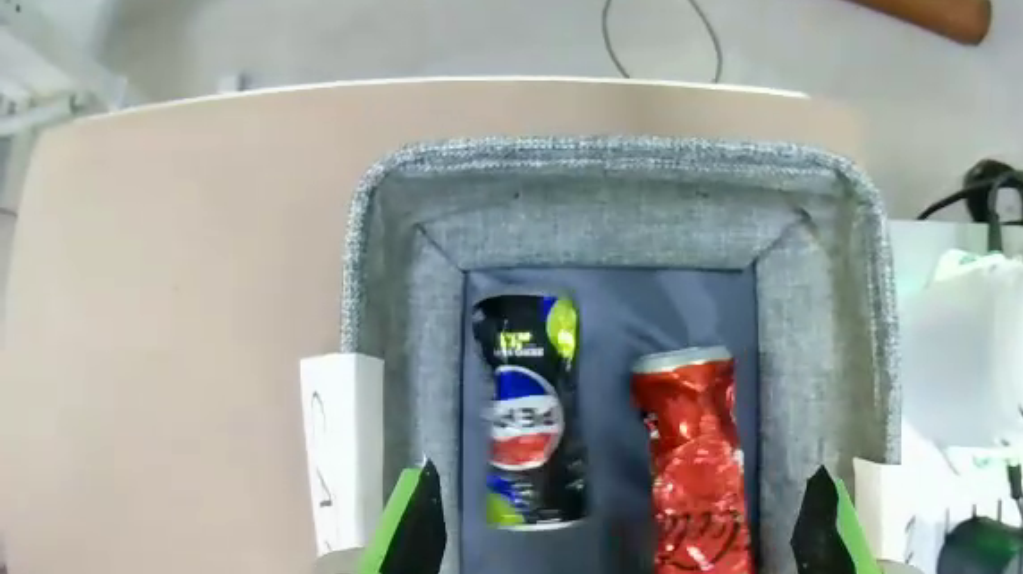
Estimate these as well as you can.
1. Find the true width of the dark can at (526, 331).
~40 mm
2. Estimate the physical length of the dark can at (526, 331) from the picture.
~104 mm
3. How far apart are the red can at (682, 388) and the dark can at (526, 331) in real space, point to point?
~76 mm
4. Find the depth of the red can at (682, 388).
~295 mm
